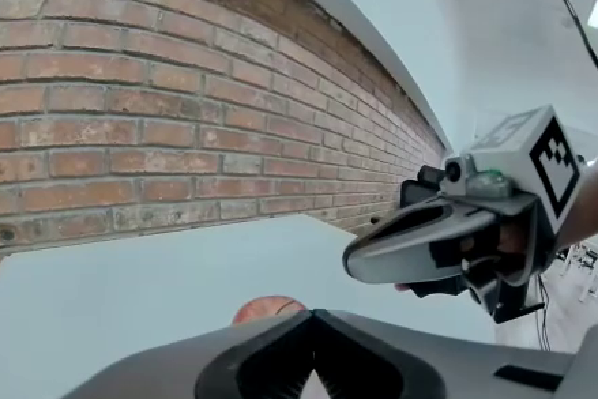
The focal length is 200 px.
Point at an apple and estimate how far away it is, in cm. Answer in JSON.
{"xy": [267, 309], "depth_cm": 15.9}
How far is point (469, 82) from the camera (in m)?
2.210
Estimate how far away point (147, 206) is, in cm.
35.7
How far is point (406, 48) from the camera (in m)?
0.696
